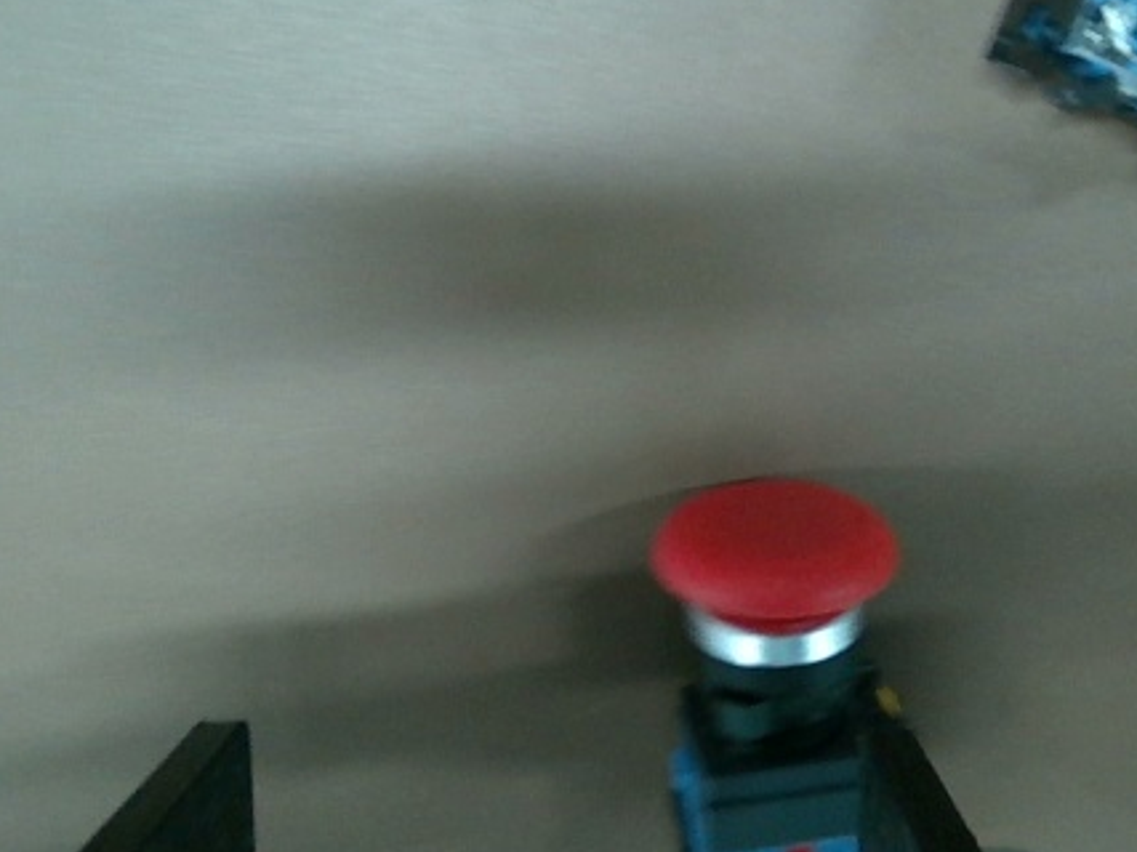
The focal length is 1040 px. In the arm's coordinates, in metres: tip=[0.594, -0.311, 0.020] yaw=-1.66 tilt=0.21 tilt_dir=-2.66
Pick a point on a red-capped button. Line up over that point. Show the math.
Red-capped button: pixel (776, 555)
Going straight down, the gripper lands at: (550, 656)
Error right in the picture ≈ 0.036 m
Error up in the picture ≈ 0.028 m
Picture right, in the arm's axes = (cos(yaw), sin(yaw)) = (cos(-1.66), sin(-1.66)) = (-0.089, -0.996)
Picture up, in the arm's axes = (-sin(yaw), cos(yaw)) = (0.996, -0.089)
Move = error right × picture right + error up × picture up = 0.036 × (-0.089, -0.996) + 0.028 × (0.996, -0.089) = (0.025, -0.038) m
Goal = tip + move = (0.594, -0.311) + (0.025, -0.038) = (0.619, -0.349) m
Length of the move = √(0.025² + (-0.038)²) = 0.045 m
Lined up to begin with (within 0.02 m)? 0.045 ≥ 0.02, so no
